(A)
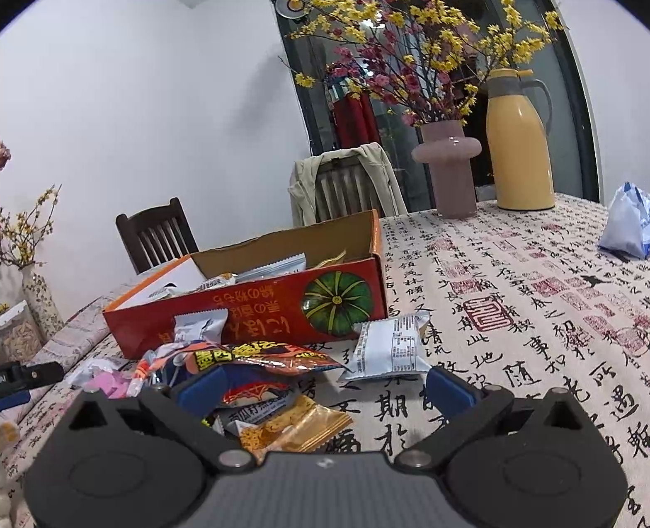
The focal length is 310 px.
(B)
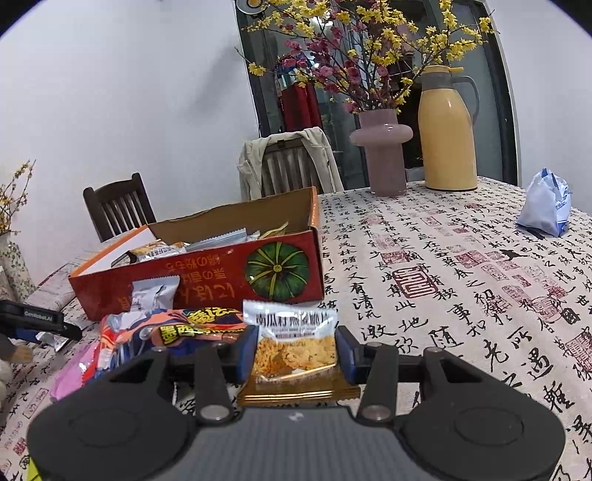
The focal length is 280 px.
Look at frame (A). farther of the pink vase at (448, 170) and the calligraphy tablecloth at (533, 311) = pink vase
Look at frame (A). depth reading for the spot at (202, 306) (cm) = 26.6
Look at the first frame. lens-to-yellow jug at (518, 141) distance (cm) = 50.1
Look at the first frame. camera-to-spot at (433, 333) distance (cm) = 23.7
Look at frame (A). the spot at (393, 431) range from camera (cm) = 15.4
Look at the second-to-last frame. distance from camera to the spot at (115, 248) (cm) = 89.9
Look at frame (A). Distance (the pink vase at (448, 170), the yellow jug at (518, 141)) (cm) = 17.2
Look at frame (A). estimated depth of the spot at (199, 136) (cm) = 163.7
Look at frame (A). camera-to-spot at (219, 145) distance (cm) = 180.6
